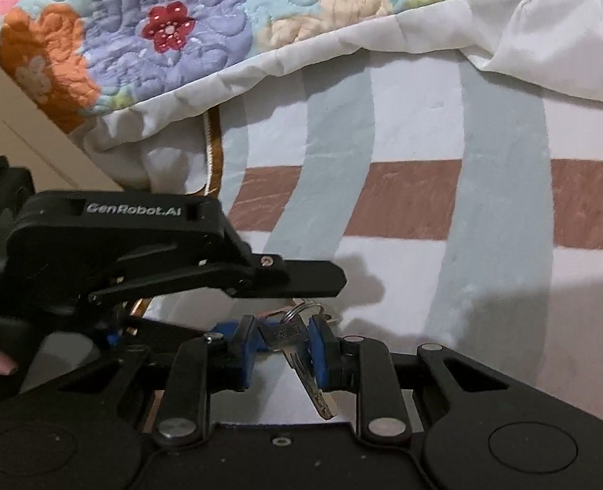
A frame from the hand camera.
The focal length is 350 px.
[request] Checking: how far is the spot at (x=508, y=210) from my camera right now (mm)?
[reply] 183mm
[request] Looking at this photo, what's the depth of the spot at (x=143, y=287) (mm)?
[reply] 124mm
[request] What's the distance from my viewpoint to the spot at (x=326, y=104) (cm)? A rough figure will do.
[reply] 29cm
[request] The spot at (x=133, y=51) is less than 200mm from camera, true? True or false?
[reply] false
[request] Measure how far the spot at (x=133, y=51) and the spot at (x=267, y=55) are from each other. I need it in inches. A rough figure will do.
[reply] 5in
